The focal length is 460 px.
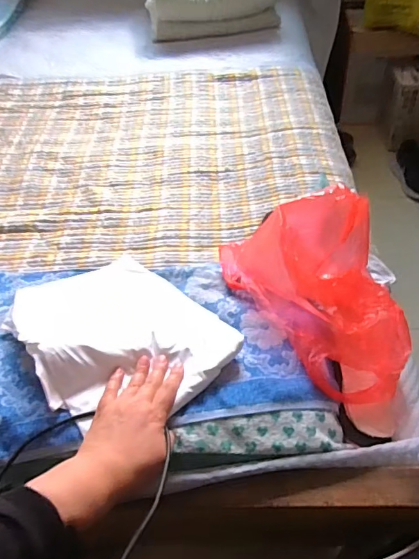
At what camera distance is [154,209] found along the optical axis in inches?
38.25

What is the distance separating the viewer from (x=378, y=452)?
1.698 feet

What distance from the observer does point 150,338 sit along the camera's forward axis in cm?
60.1

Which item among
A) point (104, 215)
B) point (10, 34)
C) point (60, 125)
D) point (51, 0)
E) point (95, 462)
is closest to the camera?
point (95, 462)

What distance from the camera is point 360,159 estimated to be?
73.98 inches

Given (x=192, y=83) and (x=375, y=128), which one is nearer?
(x=192, y=83)

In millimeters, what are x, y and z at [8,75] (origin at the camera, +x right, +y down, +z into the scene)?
(-600, -609, 1440)

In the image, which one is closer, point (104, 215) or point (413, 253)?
point (104, 215)

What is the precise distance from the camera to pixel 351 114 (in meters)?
1.949

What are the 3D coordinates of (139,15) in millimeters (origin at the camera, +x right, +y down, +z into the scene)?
(-249, -950, 1717)

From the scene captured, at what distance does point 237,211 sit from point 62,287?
0.432 metres

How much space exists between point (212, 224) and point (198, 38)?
922 millimetres

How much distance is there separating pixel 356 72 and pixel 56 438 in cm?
185.8

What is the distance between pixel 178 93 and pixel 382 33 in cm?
97.0

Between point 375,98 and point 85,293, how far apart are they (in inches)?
66.17

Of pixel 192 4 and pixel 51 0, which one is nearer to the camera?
pixel 192 4

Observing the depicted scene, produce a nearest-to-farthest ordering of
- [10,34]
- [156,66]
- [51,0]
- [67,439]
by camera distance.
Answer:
1. [67,439]
2. [156,66]
3. [10,34]
4. [51,0]

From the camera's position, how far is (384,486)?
0.502 metres

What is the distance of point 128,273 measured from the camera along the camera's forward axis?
71.3cm

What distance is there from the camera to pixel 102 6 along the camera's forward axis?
1805 mm

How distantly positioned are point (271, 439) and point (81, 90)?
1.176 meters

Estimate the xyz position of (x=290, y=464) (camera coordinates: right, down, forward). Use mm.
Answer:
(91, 209, 507)

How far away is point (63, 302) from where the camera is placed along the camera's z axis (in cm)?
61.0
